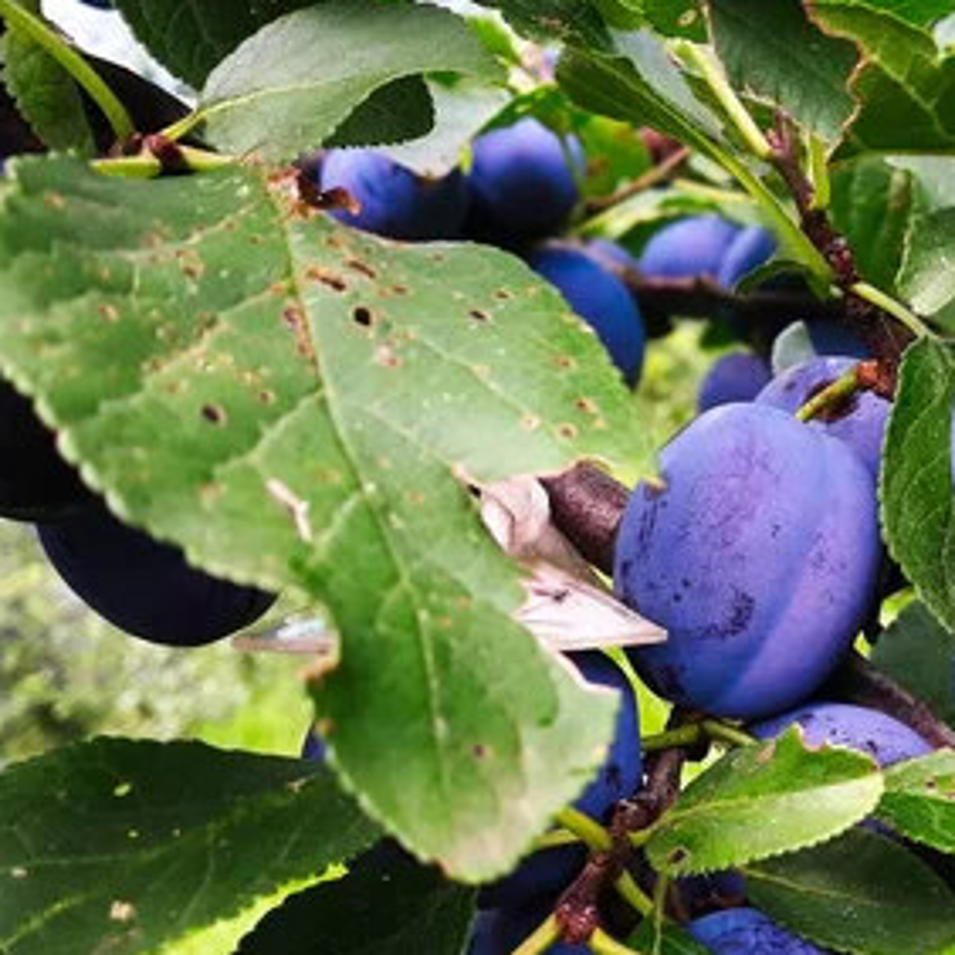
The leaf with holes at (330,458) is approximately 1.6 in in width.
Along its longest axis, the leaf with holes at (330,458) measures 2.9 in.
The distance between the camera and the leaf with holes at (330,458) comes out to 9.1 in.
